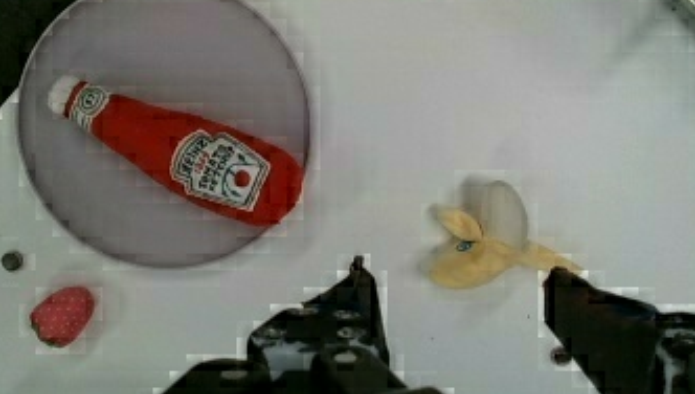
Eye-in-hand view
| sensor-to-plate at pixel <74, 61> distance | 0.542 meters |
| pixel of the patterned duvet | no patterned duvet in this image |
